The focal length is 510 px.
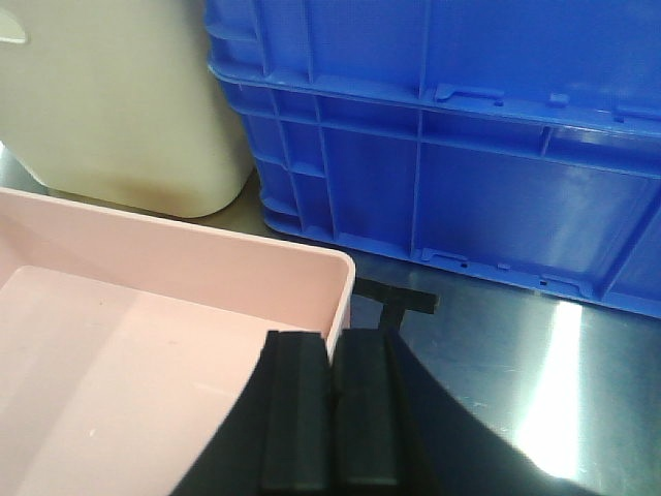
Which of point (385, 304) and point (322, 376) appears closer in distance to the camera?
point (322, 376)

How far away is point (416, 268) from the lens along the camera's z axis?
417mm

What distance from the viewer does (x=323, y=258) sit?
30.7 cm

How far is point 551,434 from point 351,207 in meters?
0.204

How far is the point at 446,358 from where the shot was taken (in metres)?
0.368

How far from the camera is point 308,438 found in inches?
3.10

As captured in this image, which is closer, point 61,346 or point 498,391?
point 498,391

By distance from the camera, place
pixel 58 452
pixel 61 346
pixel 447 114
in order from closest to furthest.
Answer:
pixel 447 114 → pixel 58 452 → pixel 61 346

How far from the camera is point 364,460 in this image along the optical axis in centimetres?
7.7

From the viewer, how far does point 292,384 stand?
0.092m

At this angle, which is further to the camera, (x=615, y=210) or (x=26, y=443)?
(x=26, y=443)

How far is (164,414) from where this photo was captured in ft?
1.157

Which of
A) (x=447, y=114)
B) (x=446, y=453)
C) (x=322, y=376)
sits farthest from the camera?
(x=447, y=114)

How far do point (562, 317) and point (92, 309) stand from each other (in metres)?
0.362

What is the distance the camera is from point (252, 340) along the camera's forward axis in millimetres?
381

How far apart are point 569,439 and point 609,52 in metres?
0.232

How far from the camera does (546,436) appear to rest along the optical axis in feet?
1.077

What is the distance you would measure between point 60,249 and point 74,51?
16.1cm

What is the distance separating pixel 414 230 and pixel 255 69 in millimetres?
164

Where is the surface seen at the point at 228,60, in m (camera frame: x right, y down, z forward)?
(-0.063, -0.106, 0.318)

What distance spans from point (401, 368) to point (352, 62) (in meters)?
0.228

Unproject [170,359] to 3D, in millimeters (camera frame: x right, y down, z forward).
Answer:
(-117, 94, 378)

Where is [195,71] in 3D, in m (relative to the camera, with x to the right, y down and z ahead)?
(-0.092, -0.108, 0.350)
